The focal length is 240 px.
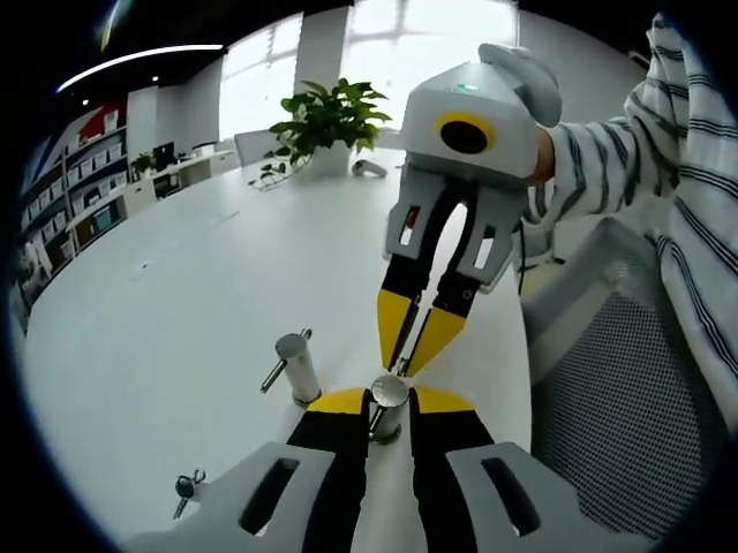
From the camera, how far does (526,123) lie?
0.259 feet

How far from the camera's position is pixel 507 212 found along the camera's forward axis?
0.13 metres

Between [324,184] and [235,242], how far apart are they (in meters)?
0.39

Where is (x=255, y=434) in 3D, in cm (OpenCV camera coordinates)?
(-9.5, 11.2, 13.3)

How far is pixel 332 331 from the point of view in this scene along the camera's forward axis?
0.23 metres

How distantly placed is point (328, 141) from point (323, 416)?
2.537ft

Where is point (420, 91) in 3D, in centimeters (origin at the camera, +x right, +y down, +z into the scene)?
(1.6, -8.6, 8.5)

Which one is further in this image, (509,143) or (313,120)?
(313,120)

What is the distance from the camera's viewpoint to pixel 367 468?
0.13 metres

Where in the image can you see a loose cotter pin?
[186, 490]

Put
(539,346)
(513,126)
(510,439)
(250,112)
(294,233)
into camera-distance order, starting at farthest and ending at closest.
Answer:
(250,112), (294,233), (539,346), (510,439), (513,126)

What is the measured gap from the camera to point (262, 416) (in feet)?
0.48

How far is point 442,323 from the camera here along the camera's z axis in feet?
0.43

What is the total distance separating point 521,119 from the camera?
0.08m

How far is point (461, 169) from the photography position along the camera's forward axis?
124 mm

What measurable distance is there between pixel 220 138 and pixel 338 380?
4.54m

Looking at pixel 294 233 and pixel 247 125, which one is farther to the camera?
pixel 247 125

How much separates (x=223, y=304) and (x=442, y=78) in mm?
290
